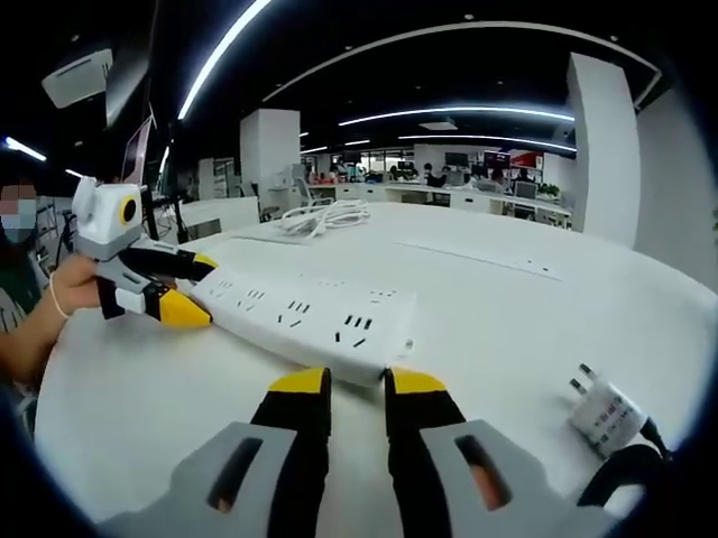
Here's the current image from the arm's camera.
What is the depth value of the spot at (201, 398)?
The camera sees the spot at (201, 398) at a depth of 107 millimeters.
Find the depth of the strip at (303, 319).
The z-distance from the camera to the strip at (303, 319) is 158 millimeters.
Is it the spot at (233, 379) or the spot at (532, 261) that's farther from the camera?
Measured from the camera, the farther of the spot at (233, 379) and the spot at (532, 261) is the spot at (532, 261).
